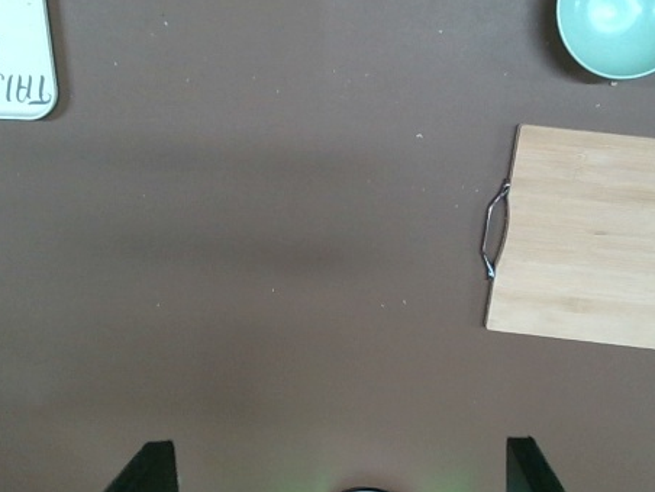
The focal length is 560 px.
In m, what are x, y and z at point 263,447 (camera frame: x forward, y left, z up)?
(0.750, 0.084, -0.266)

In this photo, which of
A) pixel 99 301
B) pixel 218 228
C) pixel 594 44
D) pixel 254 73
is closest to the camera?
pixel 594 44

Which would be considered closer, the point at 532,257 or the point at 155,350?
the point at 532,257

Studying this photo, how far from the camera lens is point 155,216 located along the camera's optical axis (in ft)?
2.217

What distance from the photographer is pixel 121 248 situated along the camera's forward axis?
69.4 cm

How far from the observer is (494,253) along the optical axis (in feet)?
2.046

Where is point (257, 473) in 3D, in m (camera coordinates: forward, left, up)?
(0.764, 0.093, -0.306)

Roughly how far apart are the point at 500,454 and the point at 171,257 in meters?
0.480

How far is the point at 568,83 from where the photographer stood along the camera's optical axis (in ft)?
1.849

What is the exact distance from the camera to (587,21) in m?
0.534

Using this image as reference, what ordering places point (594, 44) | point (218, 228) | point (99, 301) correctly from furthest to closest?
point (99, 301) → point (218, 228) → point (594, 44)

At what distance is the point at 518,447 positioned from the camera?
139mm

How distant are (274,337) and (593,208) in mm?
402

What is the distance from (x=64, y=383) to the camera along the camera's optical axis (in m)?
0.764

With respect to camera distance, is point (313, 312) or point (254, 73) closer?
point (254, 73)

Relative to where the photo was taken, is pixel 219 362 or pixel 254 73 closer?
pixel 254 73

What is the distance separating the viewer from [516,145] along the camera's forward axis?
57.9 cm

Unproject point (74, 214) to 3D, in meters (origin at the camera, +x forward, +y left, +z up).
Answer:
(0.689, 0.297, 0.038)

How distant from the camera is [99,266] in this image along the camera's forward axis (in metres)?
0.705

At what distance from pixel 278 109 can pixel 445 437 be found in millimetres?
452

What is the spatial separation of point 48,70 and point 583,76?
576mm

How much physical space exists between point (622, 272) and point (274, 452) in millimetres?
491

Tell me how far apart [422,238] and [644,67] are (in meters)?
0.284
